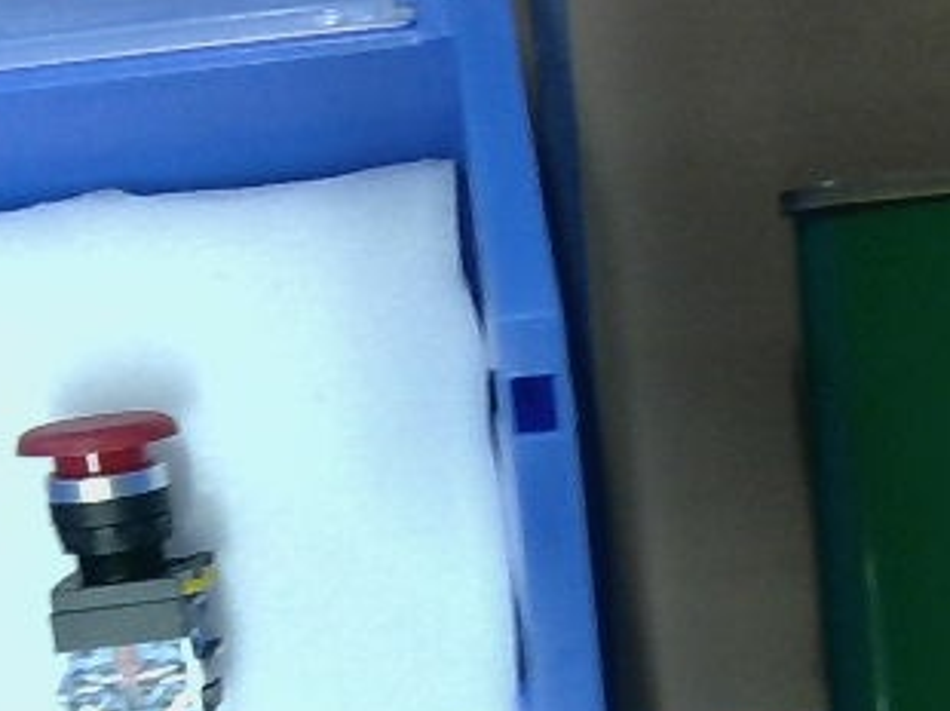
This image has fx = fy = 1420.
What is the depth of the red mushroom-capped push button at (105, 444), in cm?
32.2
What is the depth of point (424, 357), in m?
0.351
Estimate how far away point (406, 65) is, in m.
0.312
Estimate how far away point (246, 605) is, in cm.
36.2
